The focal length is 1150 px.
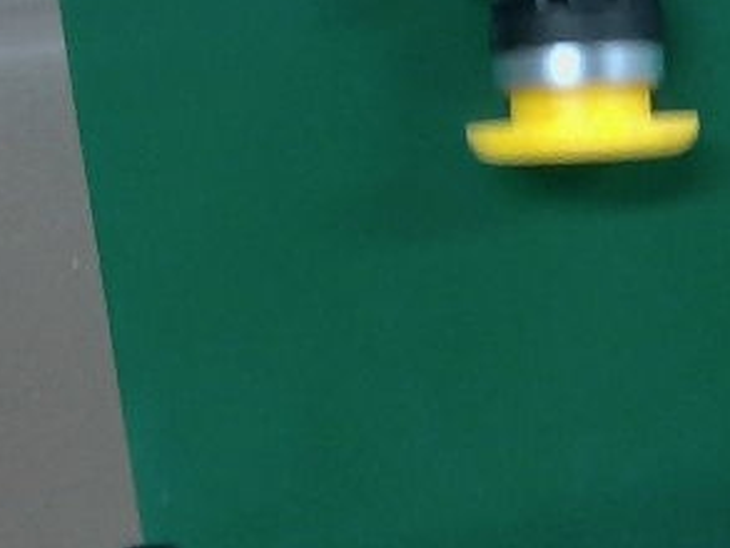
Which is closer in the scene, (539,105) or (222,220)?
(539,105)

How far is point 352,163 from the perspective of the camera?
0.684ft

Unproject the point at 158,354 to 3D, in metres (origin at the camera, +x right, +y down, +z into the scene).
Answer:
(-0.038, 0.015, 0.218)

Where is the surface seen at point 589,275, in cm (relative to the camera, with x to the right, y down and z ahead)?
(4.1, 0.0, 21.0)

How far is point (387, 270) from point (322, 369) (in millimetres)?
22

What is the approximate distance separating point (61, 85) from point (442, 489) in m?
0.14

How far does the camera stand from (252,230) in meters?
0.21

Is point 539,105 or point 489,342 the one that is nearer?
point 539,105

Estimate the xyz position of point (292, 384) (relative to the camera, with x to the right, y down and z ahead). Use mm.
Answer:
(-13, 20, 218)

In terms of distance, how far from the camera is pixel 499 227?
20.9 centimetres

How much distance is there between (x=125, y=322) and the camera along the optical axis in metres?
0.22

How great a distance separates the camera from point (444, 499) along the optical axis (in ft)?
0.72

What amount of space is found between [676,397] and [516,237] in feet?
0.14

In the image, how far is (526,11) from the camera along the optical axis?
0.615ft

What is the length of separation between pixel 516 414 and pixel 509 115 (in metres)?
0.06

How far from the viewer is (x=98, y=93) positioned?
0.21 meters

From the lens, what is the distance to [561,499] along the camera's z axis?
0.22m

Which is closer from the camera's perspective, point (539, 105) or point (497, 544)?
point (539, 105)

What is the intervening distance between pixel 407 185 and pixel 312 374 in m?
0.04

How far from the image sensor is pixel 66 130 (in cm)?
28.5
